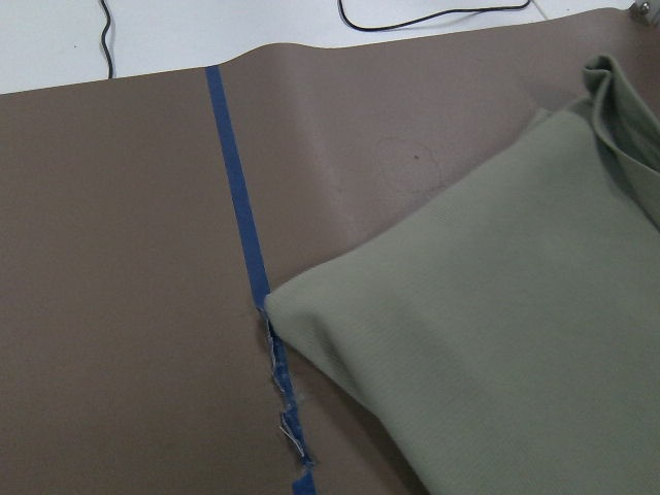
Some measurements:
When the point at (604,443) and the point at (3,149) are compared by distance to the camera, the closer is the point at (604,443).
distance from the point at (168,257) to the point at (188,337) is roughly 2 inches
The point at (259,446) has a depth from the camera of 9 inches.
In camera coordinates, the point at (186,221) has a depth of 11 inches.
